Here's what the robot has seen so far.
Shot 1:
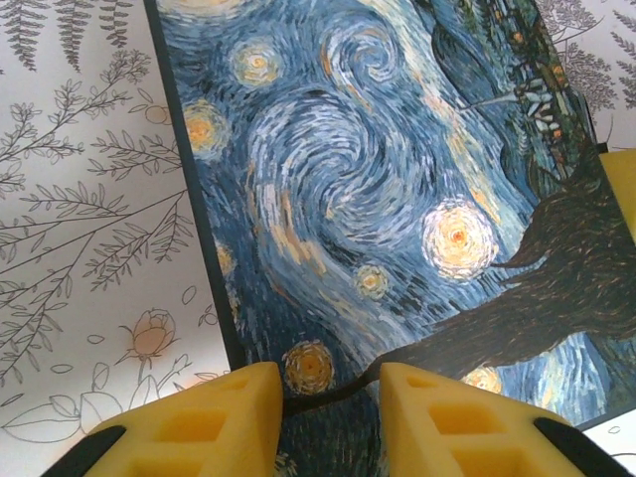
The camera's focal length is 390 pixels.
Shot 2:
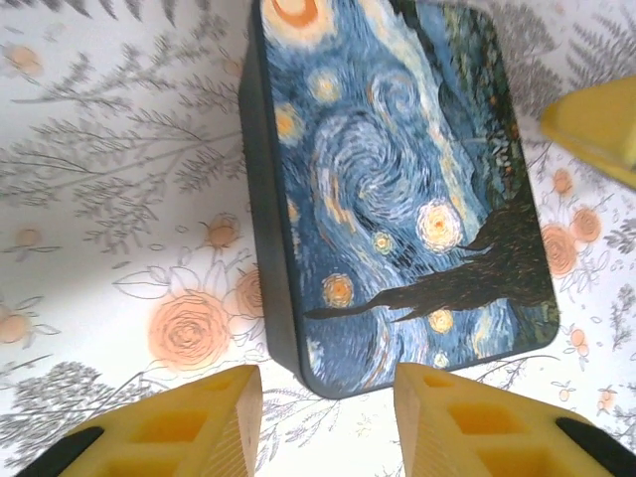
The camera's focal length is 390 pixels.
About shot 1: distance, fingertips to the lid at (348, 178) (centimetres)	5
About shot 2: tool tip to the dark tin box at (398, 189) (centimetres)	9
